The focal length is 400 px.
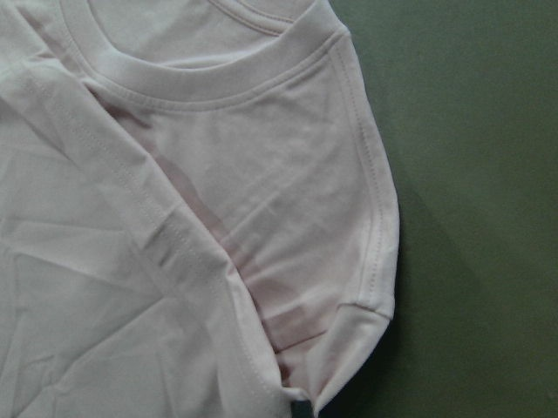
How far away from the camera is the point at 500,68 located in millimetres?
174

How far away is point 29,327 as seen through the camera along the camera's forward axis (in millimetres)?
214

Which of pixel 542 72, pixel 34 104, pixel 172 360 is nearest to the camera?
pixel 542 72

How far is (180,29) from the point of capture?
0.209m

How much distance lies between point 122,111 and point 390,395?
0.188m

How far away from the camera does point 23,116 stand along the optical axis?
0.718 feet

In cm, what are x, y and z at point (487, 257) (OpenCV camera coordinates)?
(8.7, 2.1, 16.9)

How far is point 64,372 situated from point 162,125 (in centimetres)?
13.6

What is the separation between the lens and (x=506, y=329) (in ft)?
0.542

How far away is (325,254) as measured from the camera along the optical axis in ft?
0.601

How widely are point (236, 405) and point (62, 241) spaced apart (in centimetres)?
12.5

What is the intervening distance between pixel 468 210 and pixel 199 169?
12.6 cm

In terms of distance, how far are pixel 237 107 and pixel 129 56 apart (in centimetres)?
6.6

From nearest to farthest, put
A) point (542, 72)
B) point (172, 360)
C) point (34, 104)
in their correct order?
point (542, 72) → point (172, 360) → point (34, 104)

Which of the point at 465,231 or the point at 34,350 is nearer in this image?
the point at 465,231

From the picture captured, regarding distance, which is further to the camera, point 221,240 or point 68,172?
point 68,172

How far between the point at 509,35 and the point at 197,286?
179 millimetres

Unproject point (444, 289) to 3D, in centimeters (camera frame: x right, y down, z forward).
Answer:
(7.0, 3.5, 17.1)

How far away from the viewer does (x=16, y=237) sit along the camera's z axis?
0.723ft

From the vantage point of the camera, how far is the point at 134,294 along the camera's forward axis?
0.661 ft

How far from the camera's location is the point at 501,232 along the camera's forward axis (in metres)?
0.168

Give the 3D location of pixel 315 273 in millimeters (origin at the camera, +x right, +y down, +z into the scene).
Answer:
(16, 30, 184)

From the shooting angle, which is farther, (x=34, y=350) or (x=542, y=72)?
(x=34, y=350)
